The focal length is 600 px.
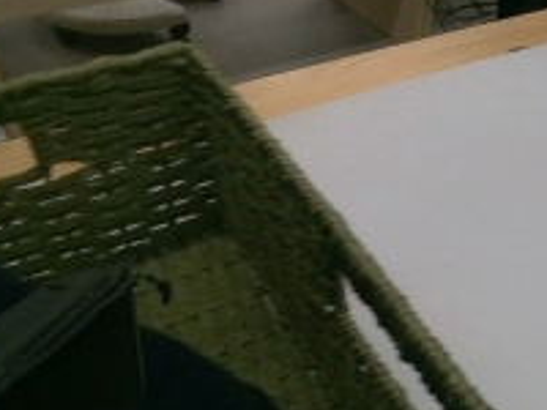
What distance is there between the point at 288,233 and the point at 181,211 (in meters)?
0.121

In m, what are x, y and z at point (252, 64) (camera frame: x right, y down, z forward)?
(-0.053, -0.421, 1.848)

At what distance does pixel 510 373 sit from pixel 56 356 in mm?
265

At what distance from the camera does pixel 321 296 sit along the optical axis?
0.242 m

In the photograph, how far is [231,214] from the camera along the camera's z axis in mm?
345

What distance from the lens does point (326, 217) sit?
20.4 centimetres

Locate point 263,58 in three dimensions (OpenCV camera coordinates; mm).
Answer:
(-21, -445, 1876)

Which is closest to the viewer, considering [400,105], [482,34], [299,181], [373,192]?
[299,181]

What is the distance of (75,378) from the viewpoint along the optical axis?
73 millimetres

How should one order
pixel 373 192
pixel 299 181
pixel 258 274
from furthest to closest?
pixel 373 192
pixel 258 274
pixel 299 181

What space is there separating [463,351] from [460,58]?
37.3 centimetres

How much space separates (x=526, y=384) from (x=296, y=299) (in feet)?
0.402

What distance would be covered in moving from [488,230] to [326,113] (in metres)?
0.172

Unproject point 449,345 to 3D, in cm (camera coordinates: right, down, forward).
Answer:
(9.2, 7.4, 29.8)

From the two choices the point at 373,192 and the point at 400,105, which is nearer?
the point at 373,192

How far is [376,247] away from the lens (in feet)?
1.174

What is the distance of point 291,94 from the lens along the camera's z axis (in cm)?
54.2

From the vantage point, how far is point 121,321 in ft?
0.269

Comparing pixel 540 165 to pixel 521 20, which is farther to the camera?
pixel 521 20

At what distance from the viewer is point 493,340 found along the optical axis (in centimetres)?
29.7

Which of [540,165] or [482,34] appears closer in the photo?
[540,165]

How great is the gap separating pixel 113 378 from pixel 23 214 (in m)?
0.261

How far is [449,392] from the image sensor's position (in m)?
0.151
